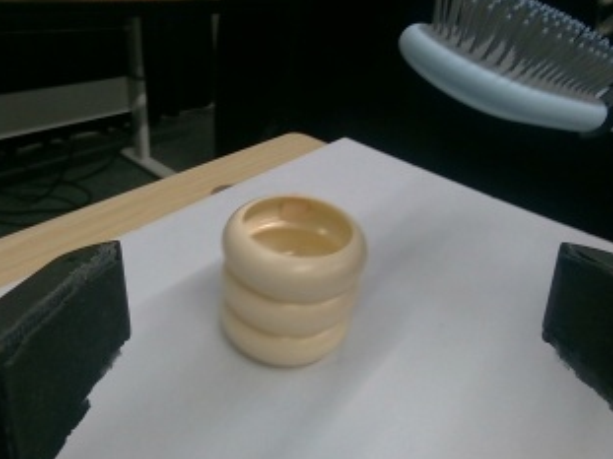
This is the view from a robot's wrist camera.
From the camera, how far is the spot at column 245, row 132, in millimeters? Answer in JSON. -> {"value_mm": 1742}
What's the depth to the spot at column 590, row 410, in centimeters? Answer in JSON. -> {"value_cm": 33.1}
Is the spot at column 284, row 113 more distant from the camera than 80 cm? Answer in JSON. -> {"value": true}
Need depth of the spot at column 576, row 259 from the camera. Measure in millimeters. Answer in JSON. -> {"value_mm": 83}
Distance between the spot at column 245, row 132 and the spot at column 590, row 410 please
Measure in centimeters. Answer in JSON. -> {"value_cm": 157.9}
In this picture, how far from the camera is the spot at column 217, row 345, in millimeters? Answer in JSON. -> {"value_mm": 327}
